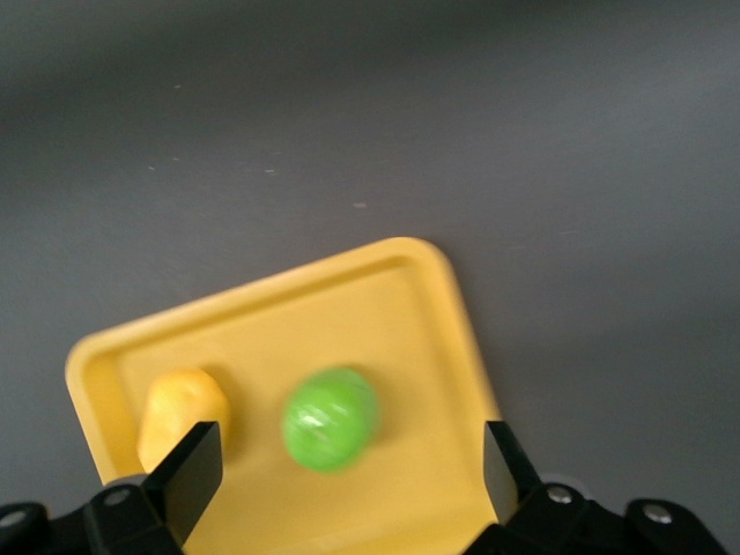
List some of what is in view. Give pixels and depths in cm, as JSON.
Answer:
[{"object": "apple", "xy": [331, 419], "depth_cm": 31.9}, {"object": "potato", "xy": [184, 419], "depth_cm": 33.9}, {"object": "tray", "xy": [267, 289], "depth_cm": 35.4}]

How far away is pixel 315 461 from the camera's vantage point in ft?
1.06

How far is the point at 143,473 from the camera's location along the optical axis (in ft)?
1.24

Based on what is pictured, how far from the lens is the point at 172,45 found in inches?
14.83

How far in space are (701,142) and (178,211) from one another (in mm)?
434

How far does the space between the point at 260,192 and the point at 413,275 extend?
0.15 m

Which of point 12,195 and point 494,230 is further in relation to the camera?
point 12,195

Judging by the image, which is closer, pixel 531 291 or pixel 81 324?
pixel 531 291

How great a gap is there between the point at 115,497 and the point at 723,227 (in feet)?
1.43

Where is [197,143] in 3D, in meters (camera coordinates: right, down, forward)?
(-0.150, -0.116, 0.380)

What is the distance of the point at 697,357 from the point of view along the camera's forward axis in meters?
0.36

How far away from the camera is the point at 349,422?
323 mm

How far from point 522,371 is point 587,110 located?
0.22 m

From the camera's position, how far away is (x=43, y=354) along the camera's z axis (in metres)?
0.40

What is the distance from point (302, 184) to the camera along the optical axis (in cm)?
37.7

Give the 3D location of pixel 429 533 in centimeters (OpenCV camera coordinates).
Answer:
(4.8, 21.6, 37.7)

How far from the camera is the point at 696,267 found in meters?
0.36
